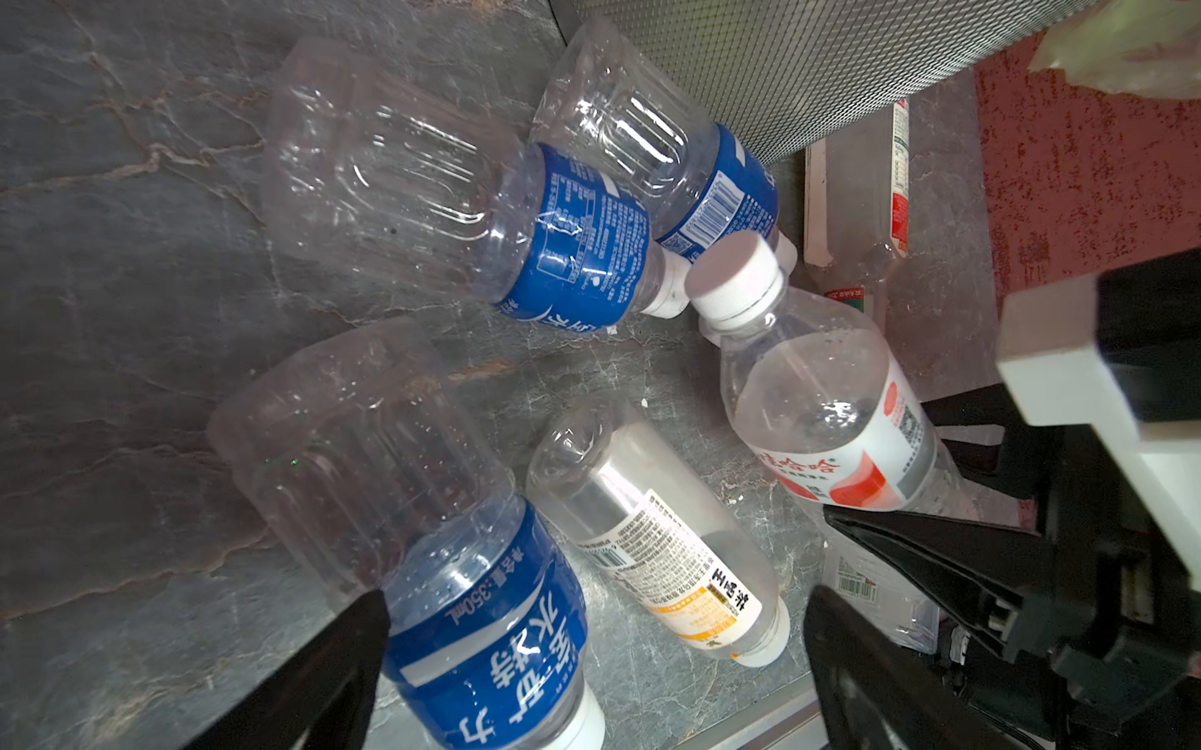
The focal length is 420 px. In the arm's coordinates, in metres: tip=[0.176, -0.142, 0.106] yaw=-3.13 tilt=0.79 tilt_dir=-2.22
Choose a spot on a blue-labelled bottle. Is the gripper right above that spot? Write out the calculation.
Blue-labelled bottle: pixel (480, 624)
Going straight down, the gripper lands at: (523, 567)
Error right in the image ≈ -0.013 m
Error up in the image ≈ -0.012 m
Image right, in the arm's axes = (cos(yaw), sin(yaw)) = (cos(-3.13), sin(-3.13)) = (-1.000, -0.012)
Image up, in the arm's axes = (-sin(yaw), cos(yaw)) = (0.012, -1.000)
Move = error right × image right + error up × image up = -0.013 × (-1.000, -0.012) + (-0.012) × (0.012, -1.000) = (0.013, 0.012) m
New position = tip + move = (0.176, -0.142) + (0.013, 0.012) = (0.189, -0.130) m
Distance to move = √(0.013² + 0.012²) = 0.018 m
Lined up (within 0.02 m)? 0.018 < 0.02, so yes
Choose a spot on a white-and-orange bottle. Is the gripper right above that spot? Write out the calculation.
White-and-orange bottle: pixel (655, 552)
Going straight down, the gripper lands at: (523, 567)
Error right in the image ≈ 0.059 m
Error up in the image ≈ -0.007 m (measured parallel to the ground, though from here the point appears above the landing spot)
Image right, in the arm's axes = (cos(yaw), sin(yaw)) = (cos(-3.13), sin(-3.13)) = (-1.000, -0.012)
Image up, in the arm's axes = (-sin(yaw), cos(yaw)) = (0.012, -1.000)
Move = error right × image right + error up × image up = 0.059 × (-1.000, -0.012) + (-0.007) × (0.012, -1.000) = (-0.059, 0.006) m
New position = tip + move = (0.176, -0.142) + (-0.059, 0.006) = (0.117, -0.136) m
Distance to move = √((-0.059)² + 0.006²) = 0.059 m
Lined up (within 0.02 m)? 0.059 ≥ 0.02, so no
